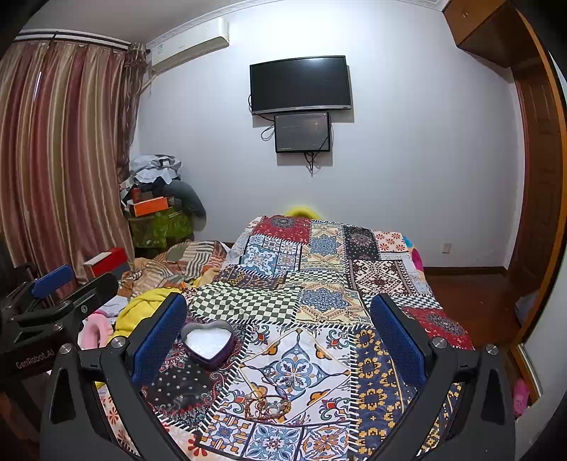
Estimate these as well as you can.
Along the camera's viewing axis, the spot at (319, 167) is 1.53m out.
Along the camera's viewing axis, the spot at (295, 290) is 0.56m out.
Along the camera's viewing axis, the spot at (429, 256) is 1.50m out.
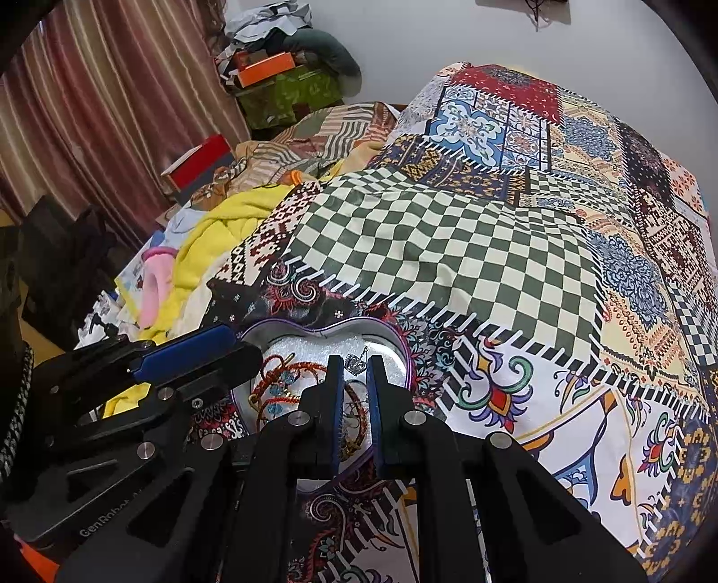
Along the camera's viewing axis, the spot at (472, 459) is 0.06m out.
Along the camera's viewing axis, the spot at (432, 324) is 0.17m out.
Along the camera's viewing axis, the spot at (521, 233) is 0.18m out.
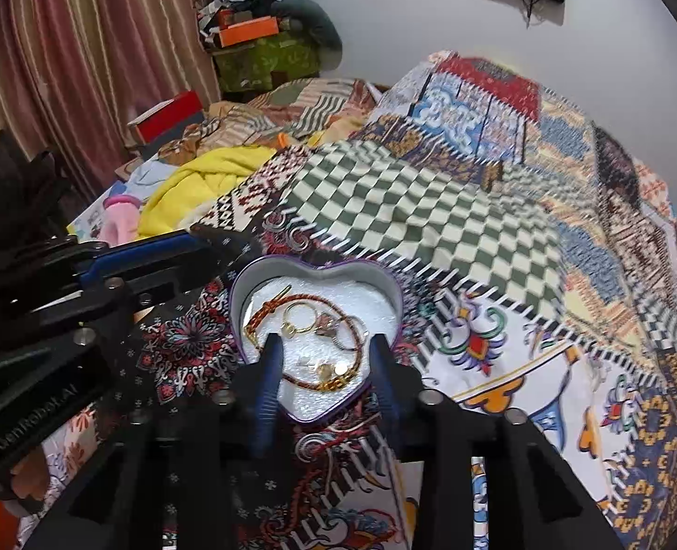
Along the camera's viewing axis, the spot at (463, 105) is 0.42m out.
Along the camera's viewing axis, the spot at (111, 217) is 0.45m out.
Along the camera's viewing axis, the spot at (169, 443) is 0.06m out.
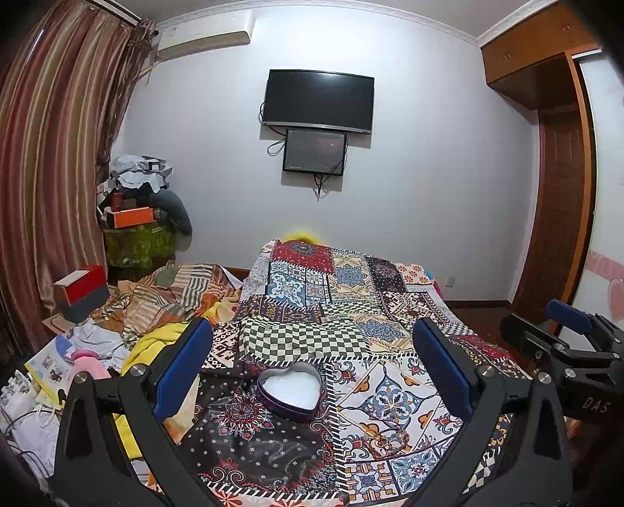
Along the camera's viewing axis, the spot at (158, 304) is 0.75m out.
Along the camera's viewing axis, the spot at (380, 237) is 1.68m out.
Along the camera's viewing axis, the spot at (222, 205) is 1.63m out.
